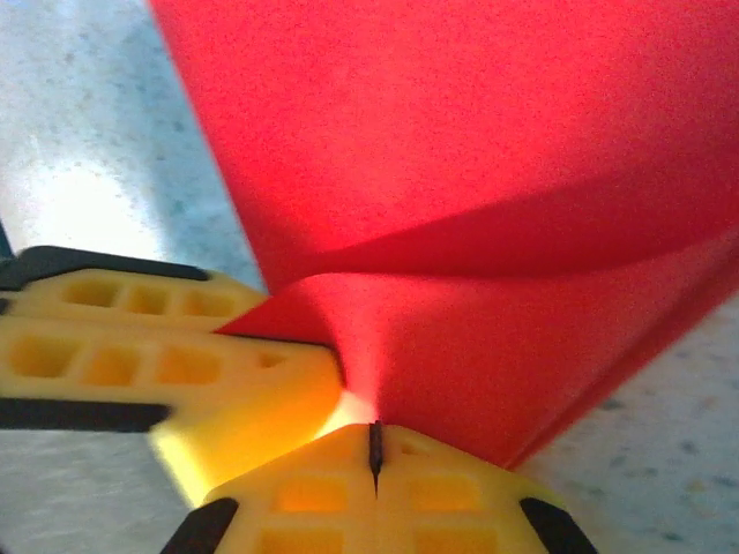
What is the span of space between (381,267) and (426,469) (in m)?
0.035

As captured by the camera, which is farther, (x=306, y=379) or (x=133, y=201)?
(x=133, y=201)

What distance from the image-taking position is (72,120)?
196 millimetres

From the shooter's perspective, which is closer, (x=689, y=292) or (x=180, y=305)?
(x=689, y=292)

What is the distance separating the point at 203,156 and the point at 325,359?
6.7cm

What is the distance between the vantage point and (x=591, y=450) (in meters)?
0.064

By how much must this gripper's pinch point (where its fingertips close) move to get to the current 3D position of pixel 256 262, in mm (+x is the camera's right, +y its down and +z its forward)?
(-31, -39, 23)

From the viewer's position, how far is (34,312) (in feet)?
0.276

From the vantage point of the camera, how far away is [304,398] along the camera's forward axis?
8.8cm

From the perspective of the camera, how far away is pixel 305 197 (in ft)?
0.301

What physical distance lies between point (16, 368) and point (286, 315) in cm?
4.6

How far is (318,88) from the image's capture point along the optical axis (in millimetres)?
80

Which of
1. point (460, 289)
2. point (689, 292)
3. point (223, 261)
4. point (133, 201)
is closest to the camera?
point (689, 292)

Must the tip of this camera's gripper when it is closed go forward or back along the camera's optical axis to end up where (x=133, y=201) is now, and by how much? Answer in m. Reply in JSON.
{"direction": "forward", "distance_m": 0.078}

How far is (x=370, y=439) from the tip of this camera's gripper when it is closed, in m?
0.013

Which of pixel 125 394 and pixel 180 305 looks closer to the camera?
pixel 125 394

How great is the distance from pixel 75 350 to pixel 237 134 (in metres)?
0.056

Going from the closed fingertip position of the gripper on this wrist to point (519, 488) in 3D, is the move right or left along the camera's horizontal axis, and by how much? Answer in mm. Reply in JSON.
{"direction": "right", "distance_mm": 20}

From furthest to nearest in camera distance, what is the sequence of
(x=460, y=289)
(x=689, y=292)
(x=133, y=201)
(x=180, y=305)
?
(x=133, y=201), (x=180, y=305), (x=460, y=289), (x=689, y=292)

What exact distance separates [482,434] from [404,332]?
0.069 feet

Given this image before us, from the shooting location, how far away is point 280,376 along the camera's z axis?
3.32 inches

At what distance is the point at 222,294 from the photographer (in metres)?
0.105

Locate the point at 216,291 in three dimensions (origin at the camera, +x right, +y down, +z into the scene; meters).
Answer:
(-0.036, 0.002, 0.105)

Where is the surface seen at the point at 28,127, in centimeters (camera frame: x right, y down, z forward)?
(-20.2, -9.1, 26.3)

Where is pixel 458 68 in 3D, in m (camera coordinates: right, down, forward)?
(0.012, -0.029, 0.060)

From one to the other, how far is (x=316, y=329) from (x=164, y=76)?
8.5 centimetres

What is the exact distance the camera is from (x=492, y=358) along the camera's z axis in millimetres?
69
